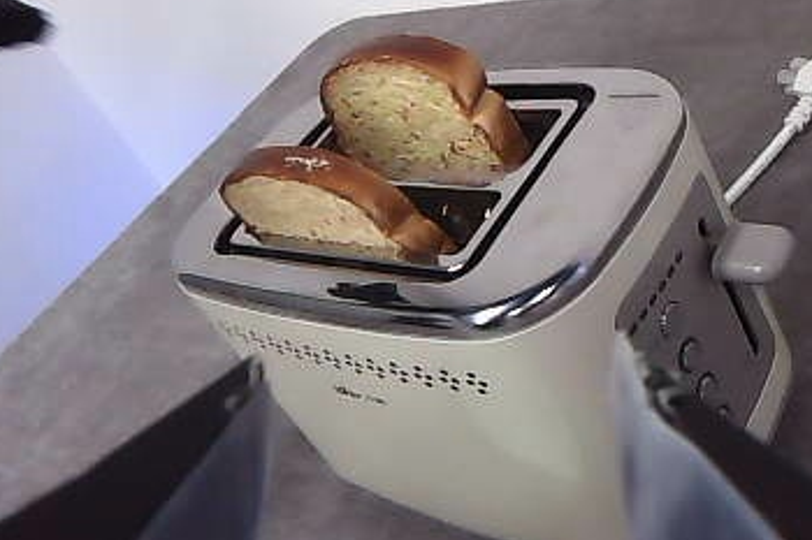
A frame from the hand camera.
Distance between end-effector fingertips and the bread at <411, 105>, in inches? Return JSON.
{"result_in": 13.7}
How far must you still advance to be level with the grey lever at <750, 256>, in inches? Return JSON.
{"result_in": 10.2}
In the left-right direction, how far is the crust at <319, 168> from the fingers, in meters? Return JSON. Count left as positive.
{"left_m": 0.052}
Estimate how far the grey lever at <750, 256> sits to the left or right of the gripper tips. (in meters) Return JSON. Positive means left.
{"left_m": -0.120}
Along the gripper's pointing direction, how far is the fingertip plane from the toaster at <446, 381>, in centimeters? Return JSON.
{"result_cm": 23.4}
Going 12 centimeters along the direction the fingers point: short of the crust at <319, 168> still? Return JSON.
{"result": true}
